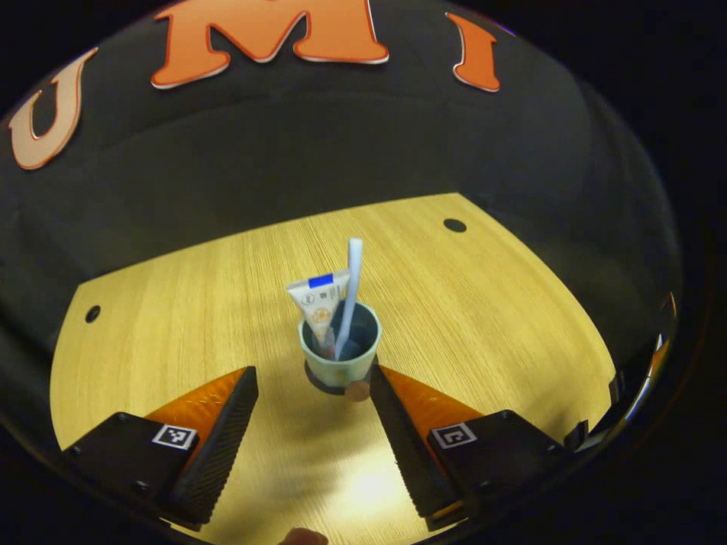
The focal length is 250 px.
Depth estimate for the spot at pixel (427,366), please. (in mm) 279 mm
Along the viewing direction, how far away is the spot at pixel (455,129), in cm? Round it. 42 cm
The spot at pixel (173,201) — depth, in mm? 329 mm
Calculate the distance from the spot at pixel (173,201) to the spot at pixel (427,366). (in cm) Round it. 51 cm
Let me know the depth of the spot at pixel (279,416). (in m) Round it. 0.22 m
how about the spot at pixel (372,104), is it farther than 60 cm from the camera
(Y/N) N
